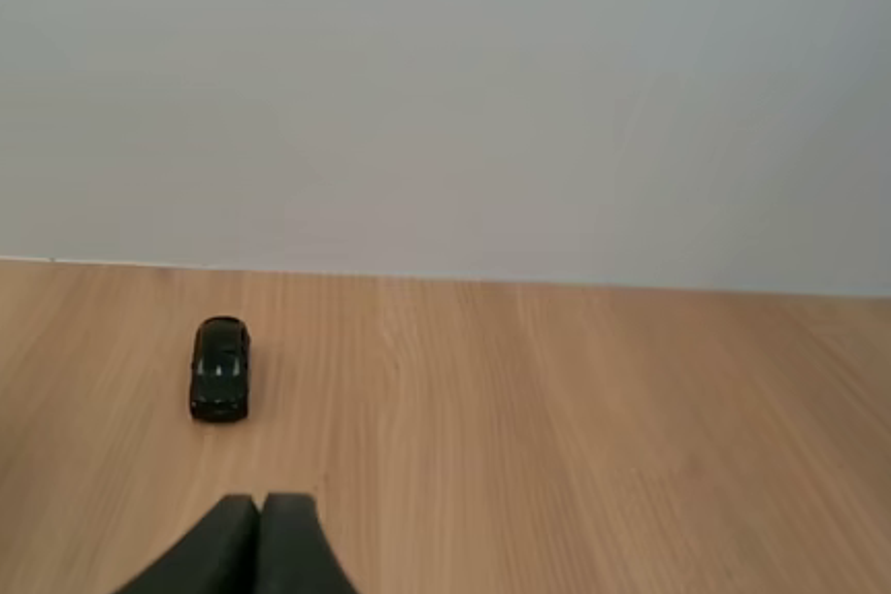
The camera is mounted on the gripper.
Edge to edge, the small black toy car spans 0.026 m.
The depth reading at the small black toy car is 0.381 m.
